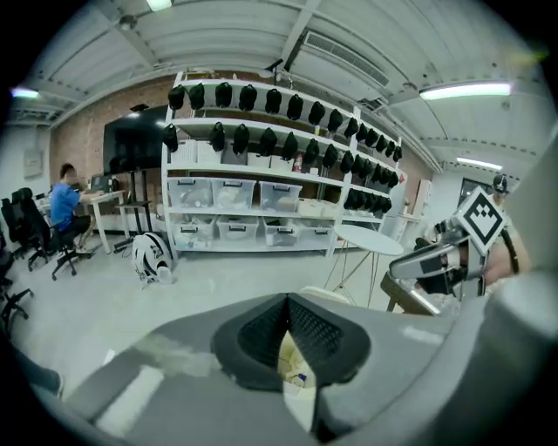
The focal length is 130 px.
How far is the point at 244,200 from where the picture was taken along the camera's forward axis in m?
1.308

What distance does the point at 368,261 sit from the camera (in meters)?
1.790

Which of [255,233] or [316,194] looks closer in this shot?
[255,233]

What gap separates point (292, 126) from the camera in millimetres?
1617

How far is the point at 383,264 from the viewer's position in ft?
5.765

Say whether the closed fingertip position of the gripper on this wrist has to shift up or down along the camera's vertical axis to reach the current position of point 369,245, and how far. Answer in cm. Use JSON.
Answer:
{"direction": "down", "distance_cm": 4.1}

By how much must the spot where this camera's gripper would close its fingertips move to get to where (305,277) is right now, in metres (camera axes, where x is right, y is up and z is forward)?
(0.237, -0.487, 1.280)

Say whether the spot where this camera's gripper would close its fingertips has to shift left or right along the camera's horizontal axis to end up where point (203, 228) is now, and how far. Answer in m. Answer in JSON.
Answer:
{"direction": "left", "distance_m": 0.808}

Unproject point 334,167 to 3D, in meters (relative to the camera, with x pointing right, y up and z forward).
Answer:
(0.833, 1.000, 1.955)

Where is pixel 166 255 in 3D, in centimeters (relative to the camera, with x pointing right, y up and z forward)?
(-114.2, -26.3, 101.7)

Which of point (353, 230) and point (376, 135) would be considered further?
point (376, 135)

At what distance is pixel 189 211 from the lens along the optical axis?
113.7 centimetres

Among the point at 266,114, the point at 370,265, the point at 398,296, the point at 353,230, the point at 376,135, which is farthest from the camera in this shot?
the point at 370,265

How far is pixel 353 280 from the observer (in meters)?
1.392

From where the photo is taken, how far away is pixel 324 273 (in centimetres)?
148.5

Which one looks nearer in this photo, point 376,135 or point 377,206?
point 376,135

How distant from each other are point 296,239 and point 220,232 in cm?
85.8

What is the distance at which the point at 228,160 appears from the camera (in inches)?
44.81

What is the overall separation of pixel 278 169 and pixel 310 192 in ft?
2.953

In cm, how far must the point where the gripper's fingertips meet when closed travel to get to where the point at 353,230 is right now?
96.7

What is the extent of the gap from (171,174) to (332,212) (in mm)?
2107

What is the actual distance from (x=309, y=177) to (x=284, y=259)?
41.23 inches

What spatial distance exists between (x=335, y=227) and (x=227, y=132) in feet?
4.700

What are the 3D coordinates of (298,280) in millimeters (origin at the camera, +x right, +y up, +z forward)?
(162, -548, 1339)

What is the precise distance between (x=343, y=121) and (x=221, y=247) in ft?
7.068

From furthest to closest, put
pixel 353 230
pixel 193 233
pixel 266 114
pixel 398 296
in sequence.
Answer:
pixel 266 114, pixel 193 233, pixel 353 230, pixel 398 296

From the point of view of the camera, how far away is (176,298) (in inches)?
33.45
